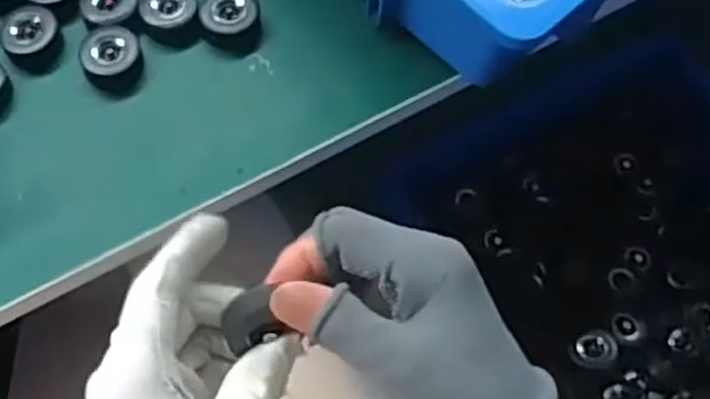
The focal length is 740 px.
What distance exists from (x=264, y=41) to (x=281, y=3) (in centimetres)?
3.0

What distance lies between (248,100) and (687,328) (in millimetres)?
439

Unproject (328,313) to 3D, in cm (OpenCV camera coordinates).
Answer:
(-1.4, 4.7, 32.5)

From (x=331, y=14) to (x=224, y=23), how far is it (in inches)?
2.70

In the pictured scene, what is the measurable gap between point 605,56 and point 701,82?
82 millimetres

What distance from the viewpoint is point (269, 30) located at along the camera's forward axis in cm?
45.8

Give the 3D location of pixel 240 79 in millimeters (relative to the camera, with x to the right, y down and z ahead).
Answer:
(-72, -74, 446)

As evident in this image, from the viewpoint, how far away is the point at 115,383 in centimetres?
30.4

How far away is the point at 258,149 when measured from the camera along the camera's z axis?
431mm

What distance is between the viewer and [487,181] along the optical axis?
70.3 centimetres

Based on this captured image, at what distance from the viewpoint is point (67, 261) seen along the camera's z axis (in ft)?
1.293

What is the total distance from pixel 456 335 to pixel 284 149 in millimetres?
159

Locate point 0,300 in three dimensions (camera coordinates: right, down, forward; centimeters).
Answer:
(-19.1, 5.5, 37.9)

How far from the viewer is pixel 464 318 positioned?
1.097ft

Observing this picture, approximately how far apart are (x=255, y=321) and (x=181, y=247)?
0.156 feet

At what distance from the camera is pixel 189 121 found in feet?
1.428

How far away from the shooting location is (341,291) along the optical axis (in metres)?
0.331

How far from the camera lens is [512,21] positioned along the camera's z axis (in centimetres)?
36.9
